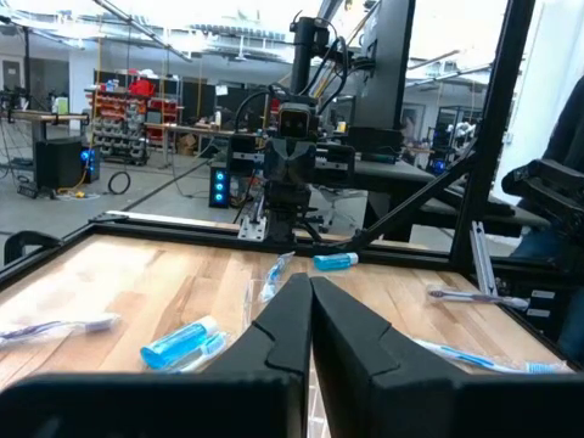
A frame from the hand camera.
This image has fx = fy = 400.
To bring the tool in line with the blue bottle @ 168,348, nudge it left.
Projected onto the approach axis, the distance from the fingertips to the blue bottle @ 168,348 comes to 184 millimeters.
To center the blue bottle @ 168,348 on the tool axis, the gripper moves 101 millimeters to the left and 162 millimeters down.
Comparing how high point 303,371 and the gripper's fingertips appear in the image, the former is lower.
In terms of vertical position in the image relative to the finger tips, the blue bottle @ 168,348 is further down.
